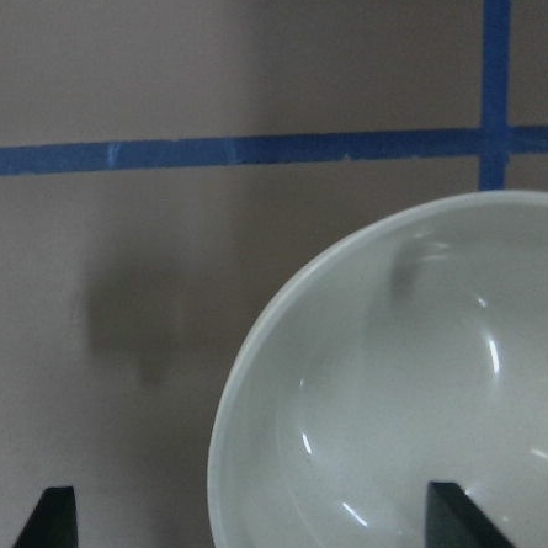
Left or right: where is the bowl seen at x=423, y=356 relative to the jaws? Answer in JSON. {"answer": "right"}
Still short of the bowl after the jaws advance 2 centimeters straight ahead? Answer in JSON. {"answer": true}
For the tool to point directly at the bowl, does it move up or down in the camera picture? Answer in JSON. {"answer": "up"}
